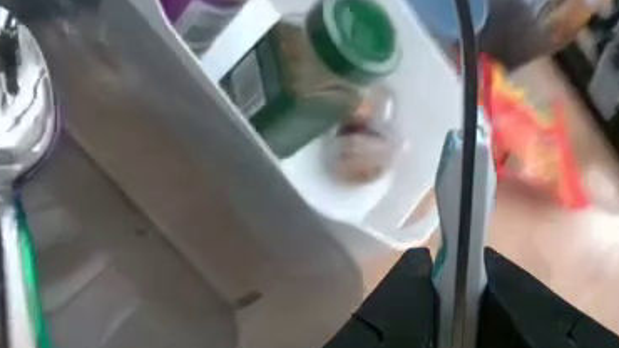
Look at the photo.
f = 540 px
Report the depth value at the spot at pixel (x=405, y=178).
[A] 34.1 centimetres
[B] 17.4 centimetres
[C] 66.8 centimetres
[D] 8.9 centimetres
[A] 34.1 centimetres
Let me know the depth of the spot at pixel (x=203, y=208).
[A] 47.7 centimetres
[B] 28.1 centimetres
[B] 28.1 centimetres
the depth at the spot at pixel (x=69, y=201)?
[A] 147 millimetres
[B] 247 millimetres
[B] 247 millimetres
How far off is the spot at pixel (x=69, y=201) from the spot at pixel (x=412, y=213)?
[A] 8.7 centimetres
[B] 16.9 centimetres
[B] 16.9 centimetres
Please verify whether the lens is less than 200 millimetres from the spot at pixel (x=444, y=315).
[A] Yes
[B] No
[A] Yes
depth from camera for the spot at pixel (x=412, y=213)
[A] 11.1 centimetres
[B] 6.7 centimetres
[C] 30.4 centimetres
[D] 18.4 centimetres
[C] 30.4 centimetres
